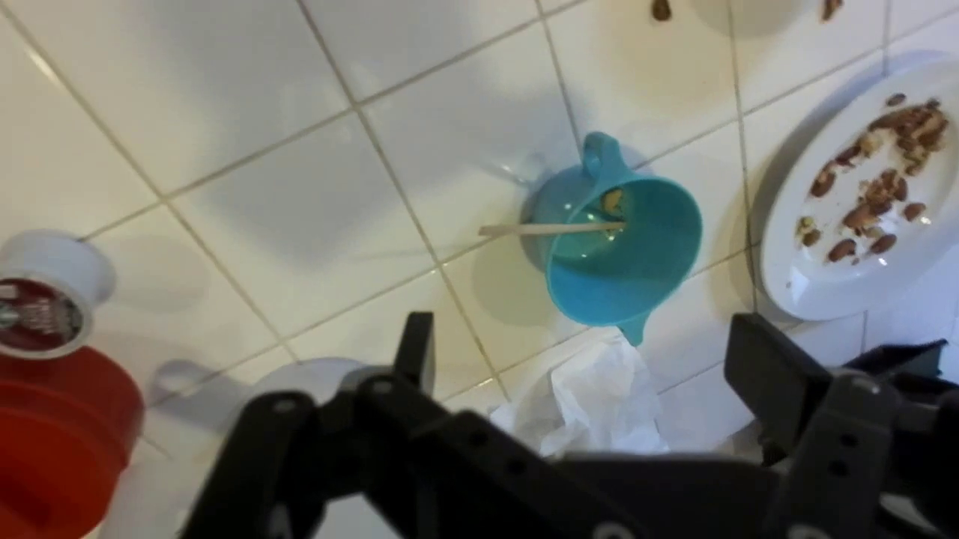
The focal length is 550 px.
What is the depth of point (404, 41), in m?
0.280
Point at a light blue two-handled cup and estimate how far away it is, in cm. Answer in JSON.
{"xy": [658, 246], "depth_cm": 34.7}
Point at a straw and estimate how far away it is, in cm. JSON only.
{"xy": [551, 229], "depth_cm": 31.1}
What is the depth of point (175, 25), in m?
0.249
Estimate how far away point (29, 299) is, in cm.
27.8
